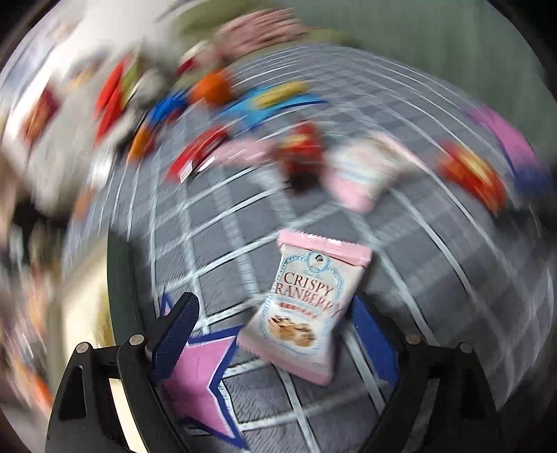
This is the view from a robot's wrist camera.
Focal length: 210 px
* **point (287, 74) camera distance:** 318 millimetres
* **point (365, 342) depth from viewpoint:** 84 millimetres
* **point (250, 273) distance from viewpoint:** 146 millimetres
* **farther from lens, point (150, 200) or point (108, 237):** point (150, 200)
* **distance between point (150, 200) and point (250, 273):** 173 millimetres
* **point (125, 221) camera distance:** 227 millimetres
